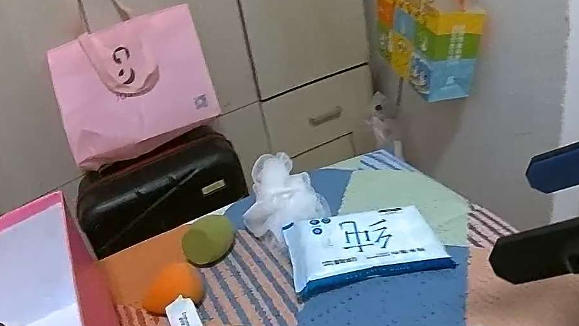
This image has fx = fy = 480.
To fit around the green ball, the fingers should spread 2.0 in.
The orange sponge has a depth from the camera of 13.8 in.
